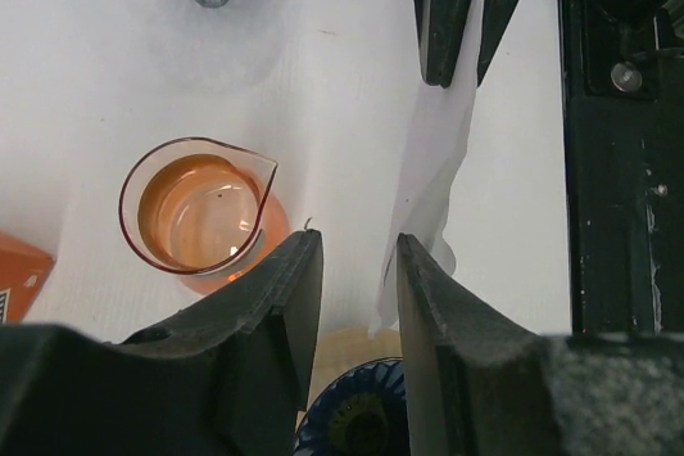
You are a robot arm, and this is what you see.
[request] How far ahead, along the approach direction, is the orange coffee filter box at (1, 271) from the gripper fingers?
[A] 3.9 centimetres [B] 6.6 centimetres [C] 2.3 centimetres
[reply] B
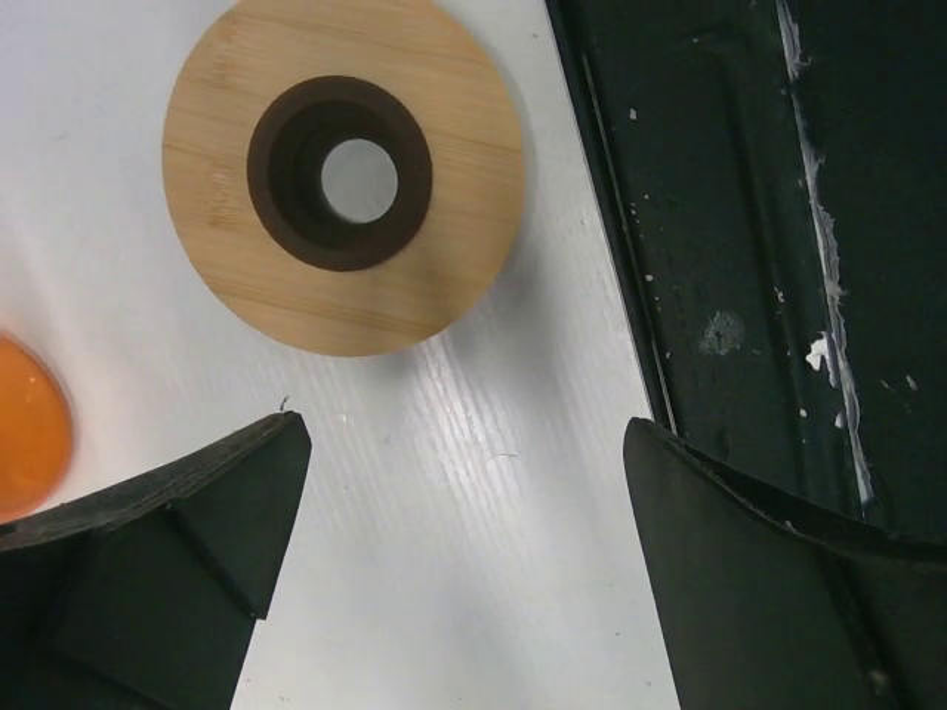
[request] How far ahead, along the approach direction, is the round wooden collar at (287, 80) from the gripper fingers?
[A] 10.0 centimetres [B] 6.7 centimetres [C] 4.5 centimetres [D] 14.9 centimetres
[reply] A
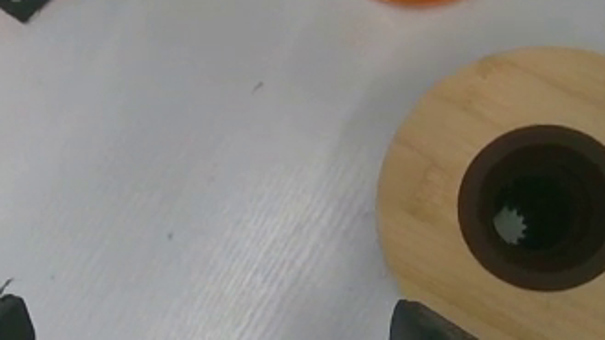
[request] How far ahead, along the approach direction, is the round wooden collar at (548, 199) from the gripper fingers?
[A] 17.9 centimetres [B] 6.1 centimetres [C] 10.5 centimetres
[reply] C
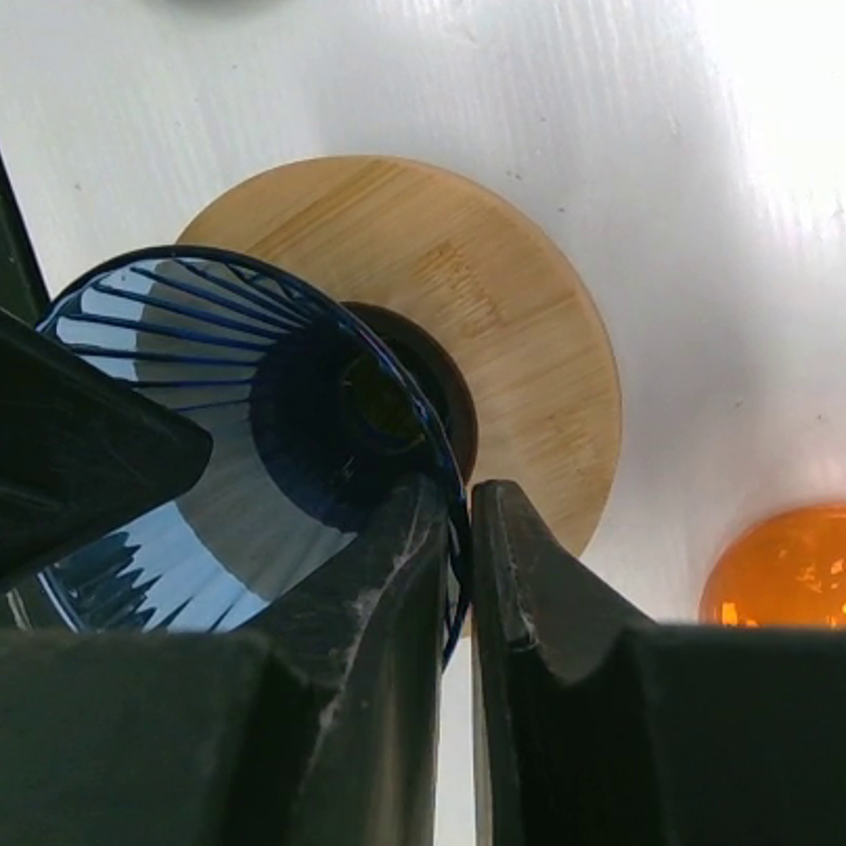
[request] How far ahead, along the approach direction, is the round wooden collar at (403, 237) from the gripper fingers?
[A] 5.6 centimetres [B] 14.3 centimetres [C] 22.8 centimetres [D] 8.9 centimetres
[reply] A
